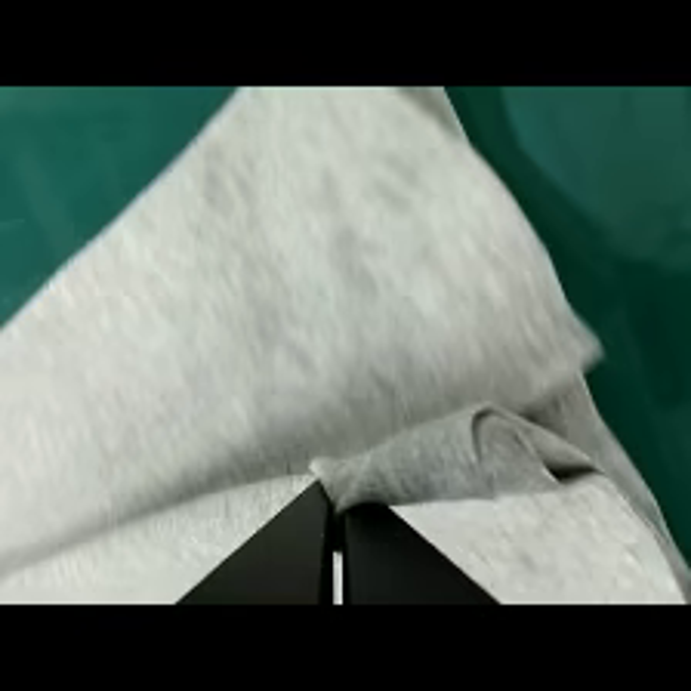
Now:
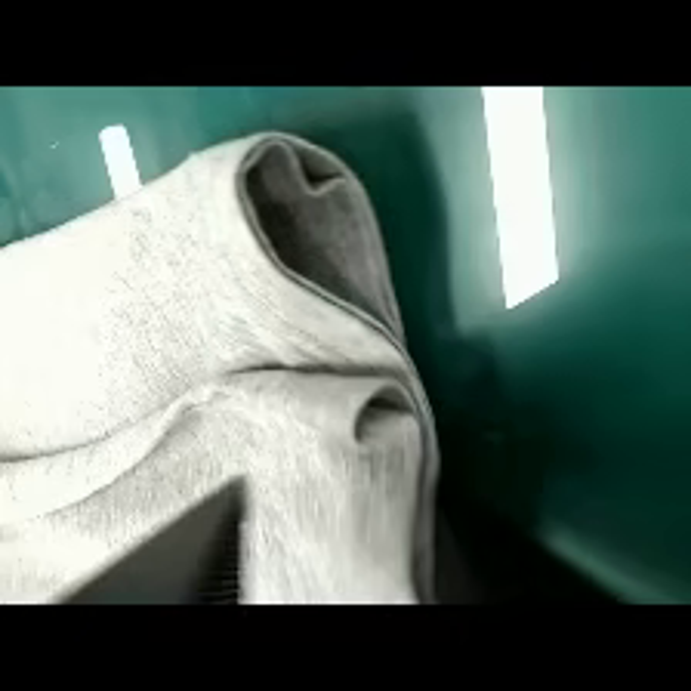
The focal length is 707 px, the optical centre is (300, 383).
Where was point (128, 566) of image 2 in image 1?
on the gripper
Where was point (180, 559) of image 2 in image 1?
on the gripper
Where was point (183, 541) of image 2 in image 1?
on the gripper
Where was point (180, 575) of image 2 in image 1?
on the gripper
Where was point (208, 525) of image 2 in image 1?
on the gripper
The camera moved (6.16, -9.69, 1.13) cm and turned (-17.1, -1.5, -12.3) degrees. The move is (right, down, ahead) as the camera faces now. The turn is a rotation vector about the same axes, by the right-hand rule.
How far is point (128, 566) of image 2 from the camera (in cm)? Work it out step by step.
In image 1: it moves with the camera, so can't triangulate
Depth by eye ≈ 11.8 cm
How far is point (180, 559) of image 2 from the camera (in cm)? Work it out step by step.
In image 1: it moves with the camera, so can't triangulate
Depth by eye ≈ 12.1 cm
